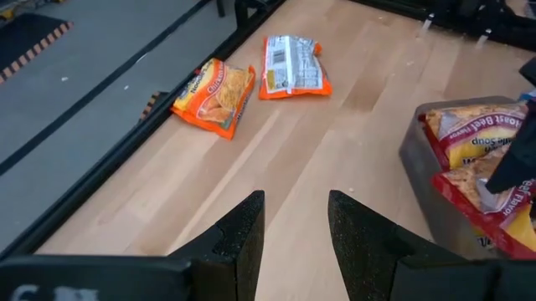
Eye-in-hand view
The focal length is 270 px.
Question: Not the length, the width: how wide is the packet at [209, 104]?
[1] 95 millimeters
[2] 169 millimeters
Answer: 1

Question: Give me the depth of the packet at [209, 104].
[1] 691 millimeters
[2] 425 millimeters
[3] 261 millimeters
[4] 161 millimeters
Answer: 2

